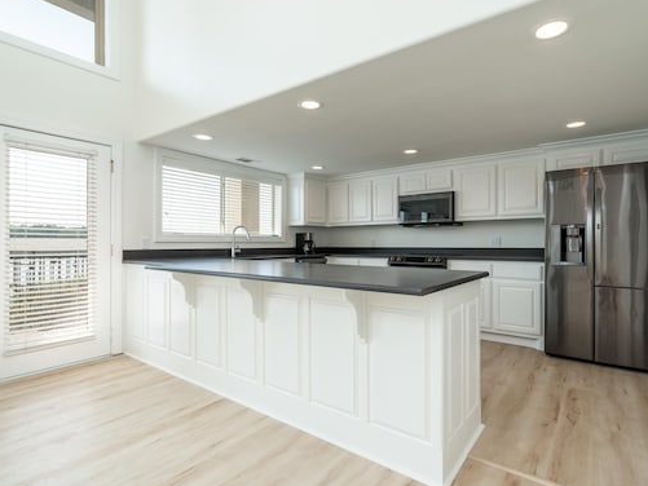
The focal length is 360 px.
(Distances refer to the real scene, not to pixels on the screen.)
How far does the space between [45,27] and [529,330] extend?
5436mm

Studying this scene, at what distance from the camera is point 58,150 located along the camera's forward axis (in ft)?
10.9

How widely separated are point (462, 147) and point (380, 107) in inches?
62.4

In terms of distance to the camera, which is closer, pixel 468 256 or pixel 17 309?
pixel 17 309

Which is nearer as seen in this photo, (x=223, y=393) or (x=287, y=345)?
(x=287, y=345)

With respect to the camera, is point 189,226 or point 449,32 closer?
point 449,32

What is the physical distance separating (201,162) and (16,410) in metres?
2.79

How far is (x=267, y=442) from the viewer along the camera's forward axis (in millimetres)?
2039

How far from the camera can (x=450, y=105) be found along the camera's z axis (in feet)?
8.44

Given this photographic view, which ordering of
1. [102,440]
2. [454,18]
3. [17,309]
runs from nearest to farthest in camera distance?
[454,18] < [102,440] < [17,309]

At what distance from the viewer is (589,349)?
10.2 feet

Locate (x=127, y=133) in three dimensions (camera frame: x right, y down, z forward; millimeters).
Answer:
(-1961, -1103, 3741)

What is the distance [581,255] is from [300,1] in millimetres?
3180

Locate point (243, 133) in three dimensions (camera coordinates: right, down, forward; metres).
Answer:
(-0.74, -1.02, 3.39)

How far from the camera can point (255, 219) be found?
5.03 metres

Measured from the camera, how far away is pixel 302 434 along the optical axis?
2108 mm

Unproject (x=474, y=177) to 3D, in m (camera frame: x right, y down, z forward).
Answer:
(1.84, -0.80, 4.23)

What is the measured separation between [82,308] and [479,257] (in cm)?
401

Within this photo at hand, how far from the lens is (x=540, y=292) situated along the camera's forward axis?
3.53m

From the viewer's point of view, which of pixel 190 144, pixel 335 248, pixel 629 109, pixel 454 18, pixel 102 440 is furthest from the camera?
pixel 335 248

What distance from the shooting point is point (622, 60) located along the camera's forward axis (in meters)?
1.88

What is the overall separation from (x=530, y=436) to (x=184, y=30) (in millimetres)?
4087

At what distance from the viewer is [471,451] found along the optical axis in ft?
6.13
